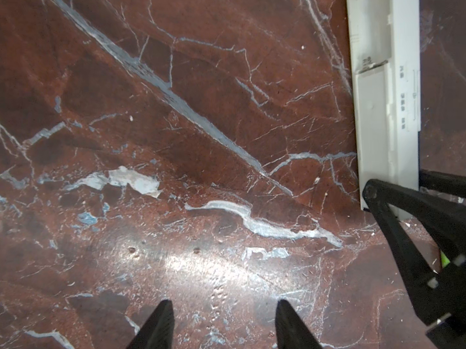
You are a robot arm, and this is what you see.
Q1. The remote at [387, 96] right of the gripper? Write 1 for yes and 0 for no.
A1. 1

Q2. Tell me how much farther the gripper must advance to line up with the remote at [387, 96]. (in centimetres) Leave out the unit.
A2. 7.8

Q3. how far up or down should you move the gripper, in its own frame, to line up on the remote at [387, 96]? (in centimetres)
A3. up: 7.5

